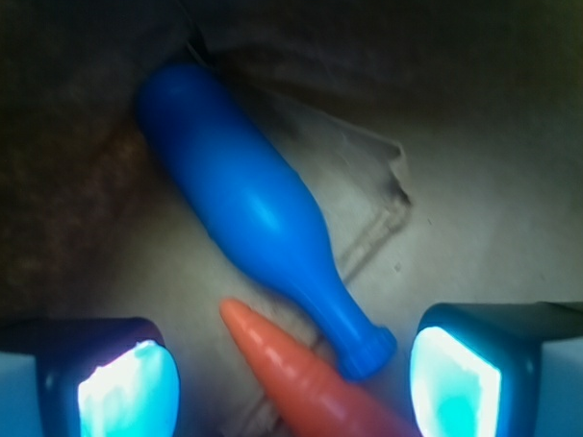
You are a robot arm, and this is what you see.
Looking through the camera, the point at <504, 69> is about 10 centimeters away.
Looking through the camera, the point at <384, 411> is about 8 centimeters away.
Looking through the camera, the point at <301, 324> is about 10 centimeters away.
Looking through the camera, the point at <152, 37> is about 9 centimeters away.
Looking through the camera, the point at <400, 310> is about 11 centimeters away.
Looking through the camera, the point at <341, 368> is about 8 centimeters away.
